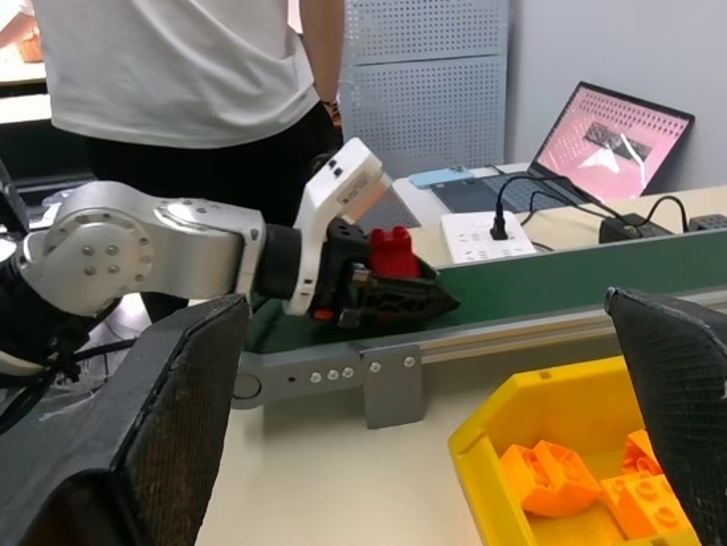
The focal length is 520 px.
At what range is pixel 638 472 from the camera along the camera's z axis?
0.943 feet

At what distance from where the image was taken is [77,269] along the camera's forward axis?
0.274 m

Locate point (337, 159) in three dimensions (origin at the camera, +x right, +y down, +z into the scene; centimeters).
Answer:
(-1.6, -6.8, 31.1)

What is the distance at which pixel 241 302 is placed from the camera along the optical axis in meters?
0.100

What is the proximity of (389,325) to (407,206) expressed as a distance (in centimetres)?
82.0

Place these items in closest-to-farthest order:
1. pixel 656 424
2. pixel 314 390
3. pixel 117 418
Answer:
pixel 117 418
pixel 656 424
pixel 314 390

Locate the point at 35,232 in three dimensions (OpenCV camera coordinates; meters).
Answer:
(-0.176, -0.022, 0.280)

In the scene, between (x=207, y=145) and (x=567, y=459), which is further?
(x=207, y=145)

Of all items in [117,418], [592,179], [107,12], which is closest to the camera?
[117,418]

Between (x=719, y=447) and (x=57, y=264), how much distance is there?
292mm

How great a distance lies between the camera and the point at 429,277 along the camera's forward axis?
360mm

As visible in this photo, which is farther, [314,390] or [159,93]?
[159,93]

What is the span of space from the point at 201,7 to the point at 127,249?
1.970ft

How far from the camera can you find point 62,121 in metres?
0.785

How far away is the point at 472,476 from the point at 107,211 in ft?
0.805

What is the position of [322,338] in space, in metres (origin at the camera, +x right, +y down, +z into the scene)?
(-0.027, 0.043, 0.348)

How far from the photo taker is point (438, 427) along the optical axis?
367mm

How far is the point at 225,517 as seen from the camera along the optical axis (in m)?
0.324

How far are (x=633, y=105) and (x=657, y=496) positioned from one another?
0.978m

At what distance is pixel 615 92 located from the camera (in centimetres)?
108.8

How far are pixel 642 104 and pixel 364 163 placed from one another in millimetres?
949

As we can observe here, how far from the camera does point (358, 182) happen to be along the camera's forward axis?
296 mm

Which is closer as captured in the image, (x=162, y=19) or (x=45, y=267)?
(x=45, y=267)
